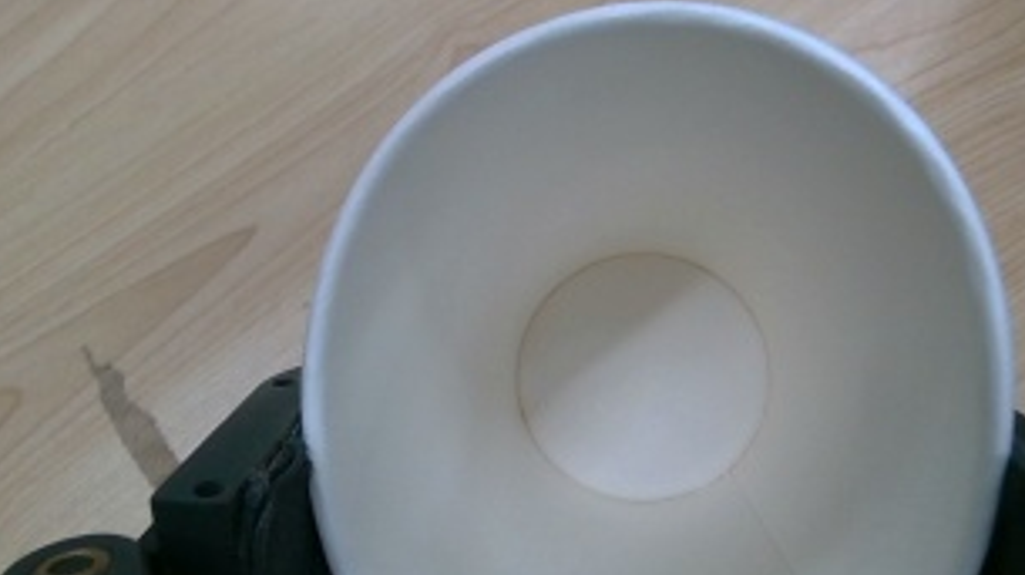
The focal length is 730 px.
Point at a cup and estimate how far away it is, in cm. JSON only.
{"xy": [657, 411], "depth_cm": 13.5}
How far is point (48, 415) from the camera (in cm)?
18.4
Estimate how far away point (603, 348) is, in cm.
13.6
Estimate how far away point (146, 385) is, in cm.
18.5
